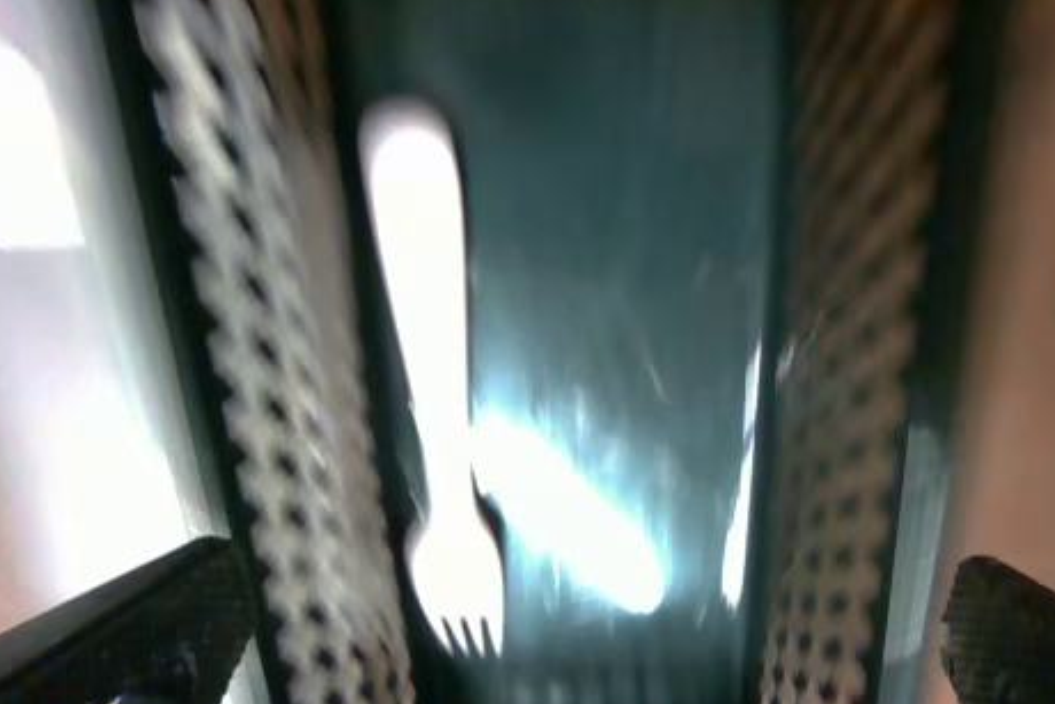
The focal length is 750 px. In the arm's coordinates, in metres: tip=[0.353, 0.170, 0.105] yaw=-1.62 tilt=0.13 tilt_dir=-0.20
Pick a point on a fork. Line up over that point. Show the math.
Fork: at (427, 361)
Spot straight below the gripper: (585, 339)
Gap right in the image ≈ -0.043 m
Gap up in the image ≈ -0.005 m
Image right, in the arm's axes = (cos(yaw), sin(yaw)) = (cos(-1.62), sin(-1.62)) = (-0.049, -0.999)
Image up, in the arm's axes = (-sin(yaw), cos(yaw)) = (0.999, -0.049)
Move = gap right × image right + gap up × image up = -0.043 × (-0.049, -0.999) + (-0.005) × (0.999, -0.049) = (-0.003, 0.043) m
Target = tip + move = (0.353, 0.170) + (-0.003, 0.043) = (0.350, 0.213) m
Distance to move = √((-0.003)² + 0.043²) = 0.043 m
Lined up to begin with (within 0.02 m)? 0.043 ≥ 0.02, so no
